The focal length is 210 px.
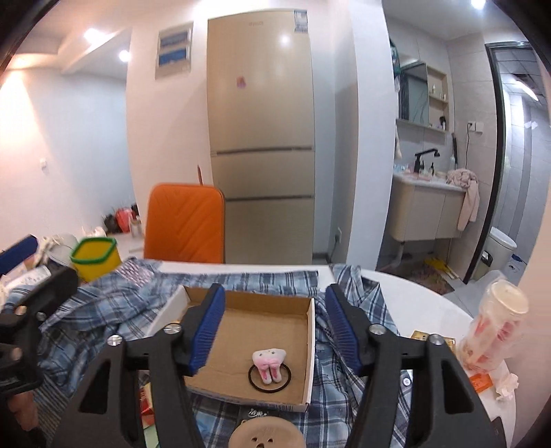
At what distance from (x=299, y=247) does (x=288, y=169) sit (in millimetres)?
442

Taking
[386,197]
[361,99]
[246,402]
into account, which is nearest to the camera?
[246,402]

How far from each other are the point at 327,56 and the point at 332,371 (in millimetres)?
1769

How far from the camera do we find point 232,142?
945 mm

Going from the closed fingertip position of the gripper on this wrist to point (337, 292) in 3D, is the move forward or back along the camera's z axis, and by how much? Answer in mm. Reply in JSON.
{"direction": "back", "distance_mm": 26}

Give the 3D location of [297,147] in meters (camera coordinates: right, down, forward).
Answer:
(0.104, -0.409, 0.957)

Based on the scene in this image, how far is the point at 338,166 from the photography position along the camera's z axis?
1393mm

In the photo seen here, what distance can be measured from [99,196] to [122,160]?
694 millimetres

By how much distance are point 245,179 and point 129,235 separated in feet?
7.37

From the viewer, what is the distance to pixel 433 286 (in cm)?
137.3

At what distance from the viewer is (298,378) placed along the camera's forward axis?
237 mm

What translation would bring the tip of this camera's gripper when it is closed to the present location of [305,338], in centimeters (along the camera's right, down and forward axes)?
(4.7, 13.1, 17.1)

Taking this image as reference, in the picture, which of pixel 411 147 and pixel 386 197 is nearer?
pixel 386 197

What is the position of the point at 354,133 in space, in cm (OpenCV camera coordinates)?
(45.0, -56.3, 104.8)

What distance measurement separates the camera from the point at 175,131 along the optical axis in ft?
4.43

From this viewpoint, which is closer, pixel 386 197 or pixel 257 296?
pixel 257 296

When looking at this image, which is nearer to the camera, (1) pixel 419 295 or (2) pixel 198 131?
(1) pixel 419 295

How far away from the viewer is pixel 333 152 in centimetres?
146.2

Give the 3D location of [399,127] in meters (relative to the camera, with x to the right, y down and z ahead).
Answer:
(0.985, -0.834, 1.318)

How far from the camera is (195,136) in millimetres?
1379

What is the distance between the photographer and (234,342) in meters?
0.30

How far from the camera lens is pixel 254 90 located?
836 mm

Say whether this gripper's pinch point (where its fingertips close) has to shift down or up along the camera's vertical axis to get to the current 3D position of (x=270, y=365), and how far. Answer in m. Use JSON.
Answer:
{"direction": "down", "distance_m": 0.136}

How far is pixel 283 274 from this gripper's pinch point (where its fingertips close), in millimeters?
343

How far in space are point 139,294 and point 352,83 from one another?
53.54 inches

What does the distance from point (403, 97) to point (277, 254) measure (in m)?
1.56

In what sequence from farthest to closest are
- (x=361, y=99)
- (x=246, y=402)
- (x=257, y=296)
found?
(x=361, y=99)
(x=257, y=296)
(x=246, y=402)
